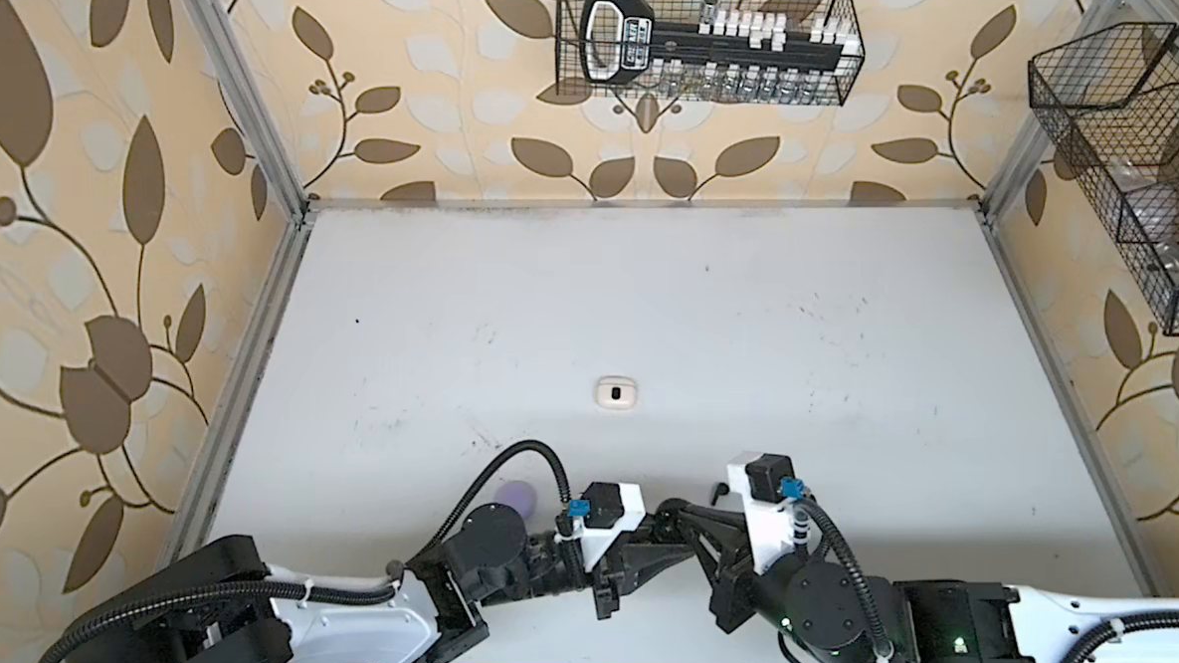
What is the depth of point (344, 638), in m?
0.521
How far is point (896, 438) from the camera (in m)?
0.962
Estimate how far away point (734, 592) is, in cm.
58.6
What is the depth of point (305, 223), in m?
1.238
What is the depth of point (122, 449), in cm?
84.4
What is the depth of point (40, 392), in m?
0.720
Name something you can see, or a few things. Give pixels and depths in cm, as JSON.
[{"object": "black tool with white parts", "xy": [621, 43], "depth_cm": 85.7}]
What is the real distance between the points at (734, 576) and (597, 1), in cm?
60.0
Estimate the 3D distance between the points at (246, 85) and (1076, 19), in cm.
117.0
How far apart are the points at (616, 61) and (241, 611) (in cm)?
67.3
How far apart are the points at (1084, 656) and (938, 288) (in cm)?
71.2
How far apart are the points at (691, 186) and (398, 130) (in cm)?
48.6
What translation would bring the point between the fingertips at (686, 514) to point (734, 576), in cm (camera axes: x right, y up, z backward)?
2.6, -1.5, 10.8
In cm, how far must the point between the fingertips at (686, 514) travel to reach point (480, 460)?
20.5
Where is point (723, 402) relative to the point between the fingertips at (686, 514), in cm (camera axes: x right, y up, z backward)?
8.6, 5.5, -29.7
